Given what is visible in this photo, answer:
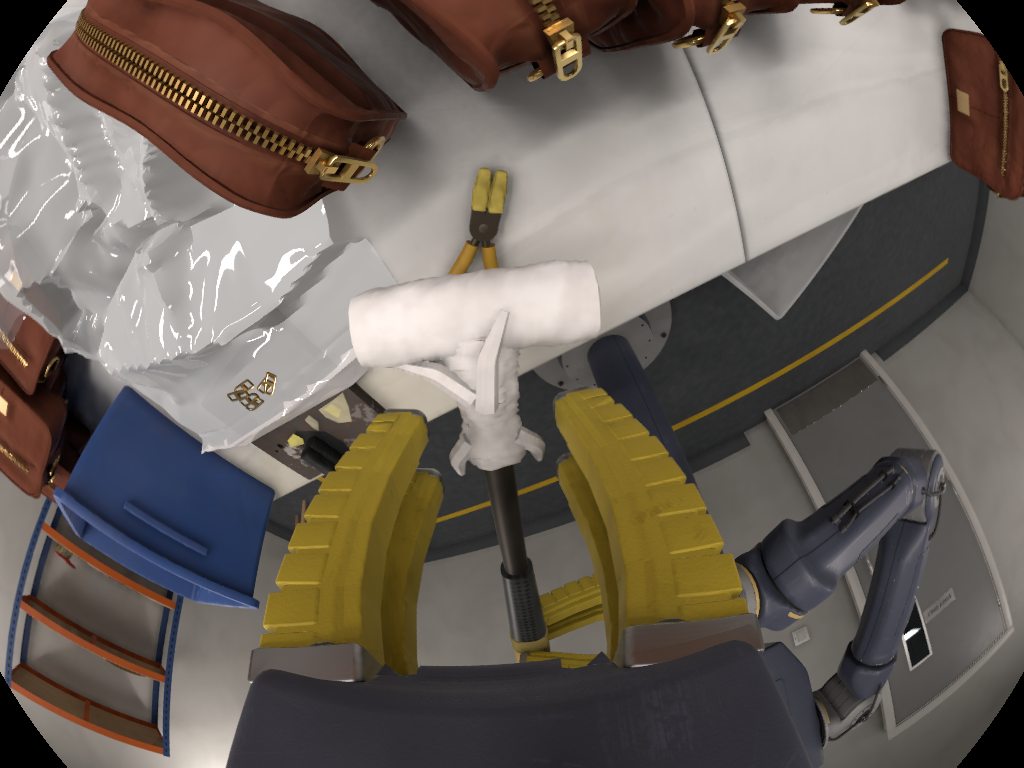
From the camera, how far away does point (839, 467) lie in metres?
1.269

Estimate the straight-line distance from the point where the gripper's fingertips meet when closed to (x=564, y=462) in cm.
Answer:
3.0

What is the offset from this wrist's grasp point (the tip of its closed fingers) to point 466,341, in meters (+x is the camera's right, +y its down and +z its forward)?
(-0.007, -0.041, -0.037)

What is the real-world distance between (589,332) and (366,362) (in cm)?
7.3

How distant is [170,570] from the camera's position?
0.220 metres

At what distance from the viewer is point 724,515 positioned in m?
1.626

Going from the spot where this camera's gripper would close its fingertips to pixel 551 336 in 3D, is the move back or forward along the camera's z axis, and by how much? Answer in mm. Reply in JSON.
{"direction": "back", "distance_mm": 36}

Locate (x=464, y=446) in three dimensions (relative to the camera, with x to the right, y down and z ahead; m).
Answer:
(-0.017, 0.023, 0.128)

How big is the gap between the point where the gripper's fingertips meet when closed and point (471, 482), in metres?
1.792

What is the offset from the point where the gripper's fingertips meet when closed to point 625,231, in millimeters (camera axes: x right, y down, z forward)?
(87, -135, 81)

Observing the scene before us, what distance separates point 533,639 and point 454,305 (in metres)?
0.208

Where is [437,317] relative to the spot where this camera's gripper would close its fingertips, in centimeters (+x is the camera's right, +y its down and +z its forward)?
(-1.5, -4.8, -4.2)

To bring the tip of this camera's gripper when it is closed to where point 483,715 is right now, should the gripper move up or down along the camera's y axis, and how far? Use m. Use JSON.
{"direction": "down", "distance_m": 0.019}

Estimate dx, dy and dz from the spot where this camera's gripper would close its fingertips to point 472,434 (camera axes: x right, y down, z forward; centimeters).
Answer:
(-0.7, -1.0, -1.6)

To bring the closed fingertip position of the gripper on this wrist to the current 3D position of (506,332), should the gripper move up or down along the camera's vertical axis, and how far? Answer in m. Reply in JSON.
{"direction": "up", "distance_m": 0.043}

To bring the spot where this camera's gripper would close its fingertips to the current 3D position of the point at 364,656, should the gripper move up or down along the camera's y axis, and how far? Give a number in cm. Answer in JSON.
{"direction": "down", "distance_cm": 2.0}

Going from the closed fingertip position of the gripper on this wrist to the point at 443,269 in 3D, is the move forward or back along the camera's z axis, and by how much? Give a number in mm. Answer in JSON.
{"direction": "forward", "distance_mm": 91}

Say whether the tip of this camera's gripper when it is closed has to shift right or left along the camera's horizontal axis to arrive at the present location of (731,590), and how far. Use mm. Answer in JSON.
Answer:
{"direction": "right", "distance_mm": 48}

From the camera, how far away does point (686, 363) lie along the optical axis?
137.6 cm
